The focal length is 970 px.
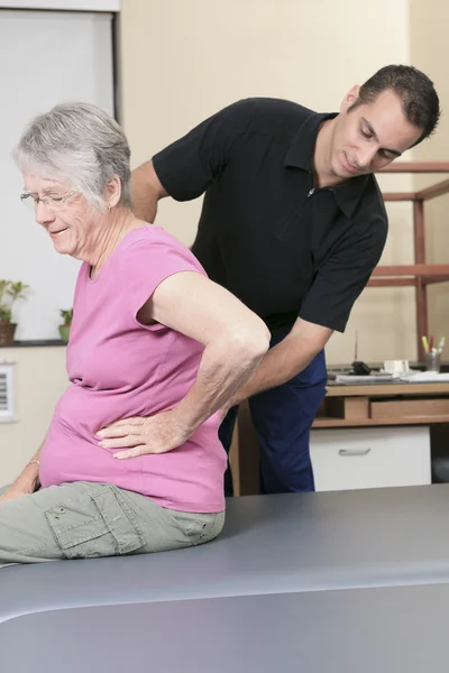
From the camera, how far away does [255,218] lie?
2154mm

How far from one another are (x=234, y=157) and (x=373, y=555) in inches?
39.4

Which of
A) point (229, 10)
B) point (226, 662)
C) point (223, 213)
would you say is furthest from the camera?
point (229, 10)

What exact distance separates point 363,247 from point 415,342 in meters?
1.86

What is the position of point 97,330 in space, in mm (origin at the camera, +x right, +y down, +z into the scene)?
(-191, -9, 1455)

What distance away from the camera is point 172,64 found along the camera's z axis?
3.78 m

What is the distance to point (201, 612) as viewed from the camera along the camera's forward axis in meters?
1.32

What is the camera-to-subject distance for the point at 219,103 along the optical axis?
381 cm

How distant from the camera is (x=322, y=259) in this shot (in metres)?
2.17

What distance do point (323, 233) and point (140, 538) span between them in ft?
2.91

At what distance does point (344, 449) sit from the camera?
9.08ft

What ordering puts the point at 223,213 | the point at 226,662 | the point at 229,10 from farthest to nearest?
the point at 229,10, the point at 223,213, the point at 226,662

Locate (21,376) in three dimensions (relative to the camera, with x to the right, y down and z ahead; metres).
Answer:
(-0.80, 0.16, 3.86)

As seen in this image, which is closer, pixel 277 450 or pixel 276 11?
pixel 277 450

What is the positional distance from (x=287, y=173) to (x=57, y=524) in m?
1.00

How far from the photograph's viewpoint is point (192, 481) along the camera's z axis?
1521 mm

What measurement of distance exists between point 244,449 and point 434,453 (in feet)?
2.13

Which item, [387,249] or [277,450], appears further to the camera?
[387,249]

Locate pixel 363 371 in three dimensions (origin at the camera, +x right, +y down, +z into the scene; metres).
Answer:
(0.43, 0.11, 3.04)

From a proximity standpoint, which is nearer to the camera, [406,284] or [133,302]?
[133,302]

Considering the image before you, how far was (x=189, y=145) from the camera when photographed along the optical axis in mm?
2160

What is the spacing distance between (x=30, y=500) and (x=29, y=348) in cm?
243

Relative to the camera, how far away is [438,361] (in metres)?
3.19
